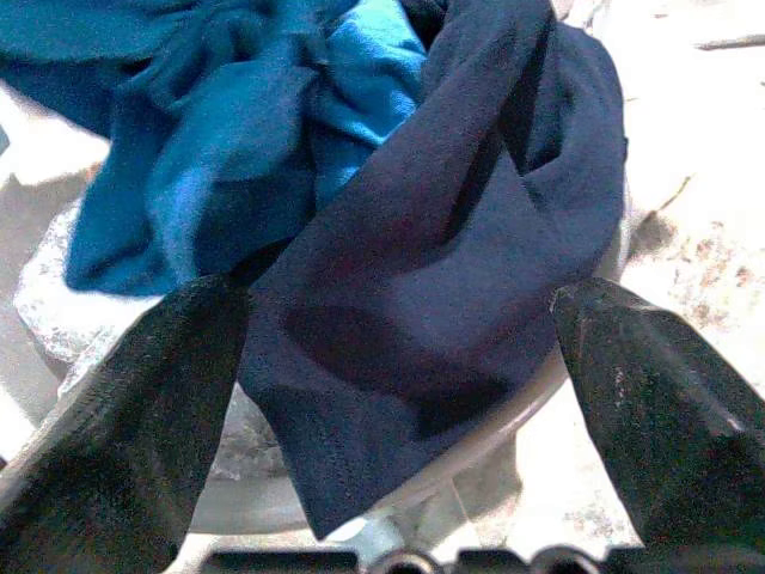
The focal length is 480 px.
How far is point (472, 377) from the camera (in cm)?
15.7
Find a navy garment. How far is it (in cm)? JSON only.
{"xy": [399, 322], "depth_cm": 14.3}
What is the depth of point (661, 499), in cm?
6.9
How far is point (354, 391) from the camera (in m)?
0.14
